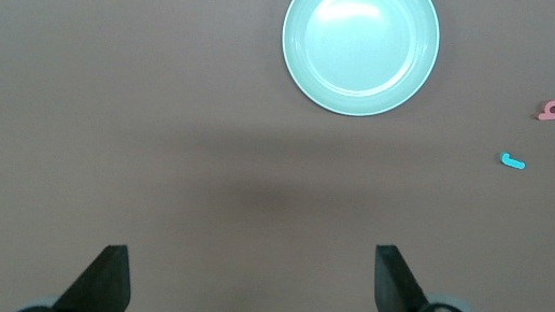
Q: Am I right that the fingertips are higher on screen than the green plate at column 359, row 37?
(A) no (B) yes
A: (A) no
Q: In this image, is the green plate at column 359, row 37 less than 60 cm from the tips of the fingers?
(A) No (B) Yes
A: (B) Yes
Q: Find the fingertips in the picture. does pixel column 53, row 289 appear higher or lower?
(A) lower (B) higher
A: (A) lower
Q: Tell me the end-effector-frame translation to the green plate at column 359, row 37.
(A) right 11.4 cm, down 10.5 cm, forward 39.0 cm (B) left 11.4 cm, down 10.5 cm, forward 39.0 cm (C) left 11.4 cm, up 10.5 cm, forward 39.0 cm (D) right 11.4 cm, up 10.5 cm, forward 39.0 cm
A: (D) right 11.4 cm, up 10.5 cm, forward 39.0 cm
